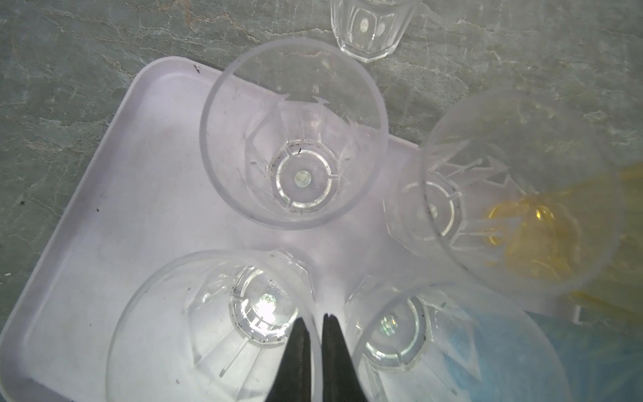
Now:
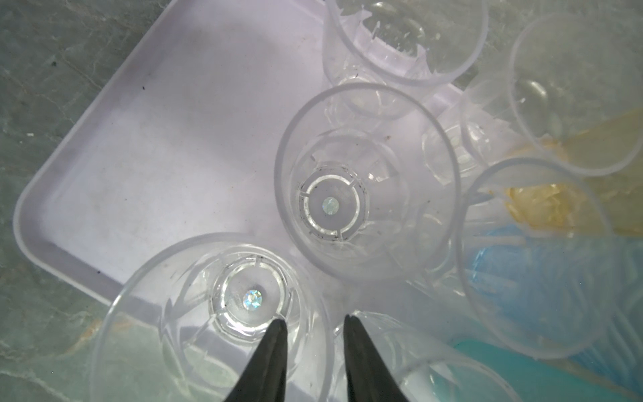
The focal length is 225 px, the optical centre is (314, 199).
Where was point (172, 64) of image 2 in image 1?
[121, 180]
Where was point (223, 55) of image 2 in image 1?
[167, 160]
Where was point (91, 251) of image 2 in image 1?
[64, 381]
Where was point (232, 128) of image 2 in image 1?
[182, 232]
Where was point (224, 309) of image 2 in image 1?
out of view
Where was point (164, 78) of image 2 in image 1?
[115, 196]
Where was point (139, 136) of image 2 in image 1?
[97, 258]
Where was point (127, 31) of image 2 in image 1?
[80, 156]
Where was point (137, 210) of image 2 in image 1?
[102, 334]
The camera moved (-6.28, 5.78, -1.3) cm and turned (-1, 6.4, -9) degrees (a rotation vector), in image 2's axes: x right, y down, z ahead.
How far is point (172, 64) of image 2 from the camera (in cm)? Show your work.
Match in image 1: (121, 180)
Lens distortion: small, but non-square pixels can throw off triangulation
Estimated depth ≈ 18.3 cm
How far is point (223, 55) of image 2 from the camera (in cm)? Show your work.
Match in image 1: (167, 160)
Lens distortion: small, but non-square pixels can throw off triangulation
Estimated depth ≈ 18.9 cm
